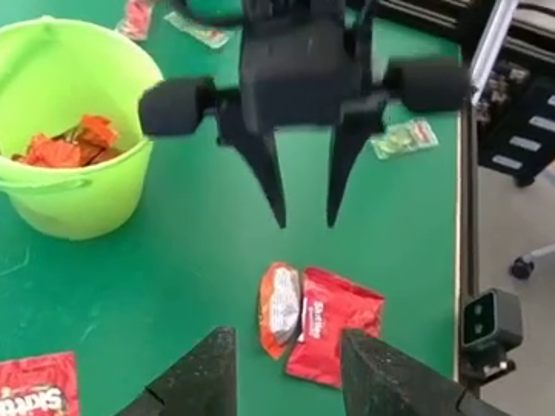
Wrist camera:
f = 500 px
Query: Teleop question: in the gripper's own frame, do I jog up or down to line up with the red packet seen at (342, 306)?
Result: down
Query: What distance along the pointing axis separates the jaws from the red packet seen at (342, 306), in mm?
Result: 286
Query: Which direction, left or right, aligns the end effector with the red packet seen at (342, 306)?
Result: right
